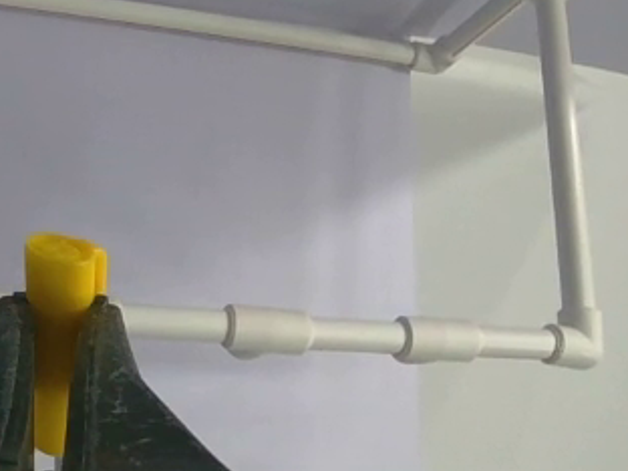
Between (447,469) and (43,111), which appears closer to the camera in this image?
(43,111)

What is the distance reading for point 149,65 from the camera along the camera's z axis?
93.3 centimetres

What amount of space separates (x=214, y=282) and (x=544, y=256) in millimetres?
435

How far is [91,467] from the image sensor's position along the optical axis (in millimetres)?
76

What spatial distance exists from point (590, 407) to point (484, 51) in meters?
0.44

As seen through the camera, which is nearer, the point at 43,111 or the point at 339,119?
the point at 43,111

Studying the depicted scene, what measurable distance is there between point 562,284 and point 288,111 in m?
0.35

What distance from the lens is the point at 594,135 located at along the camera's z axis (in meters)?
1.21

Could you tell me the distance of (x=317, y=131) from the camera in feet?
3.29

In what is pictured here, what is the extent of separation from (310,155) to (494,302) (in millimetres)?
281

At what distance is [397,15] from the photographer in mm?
993

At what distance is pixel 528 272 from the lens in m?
1.12

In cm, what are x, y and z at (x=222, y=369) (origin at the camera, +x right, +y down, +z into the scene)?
(-9.4, 13.4, 88.2)

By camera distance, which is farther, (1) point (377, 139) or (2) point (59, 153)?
(1) point (377, 139)

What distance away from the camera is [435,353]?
0.72m

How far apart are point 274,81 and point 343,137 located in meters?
0.10

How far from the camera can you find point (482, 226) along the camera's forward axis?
3.605 ft

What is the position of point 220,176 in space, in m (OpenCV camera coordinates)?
(-0.103, -0.064, 0.938)

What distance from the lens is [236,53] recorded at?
0.98 m

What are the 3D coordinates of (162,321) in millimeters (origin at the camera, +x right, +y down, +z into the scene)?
(-111, 62, 628)

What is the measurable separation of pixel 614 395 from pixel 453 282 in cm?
24.2
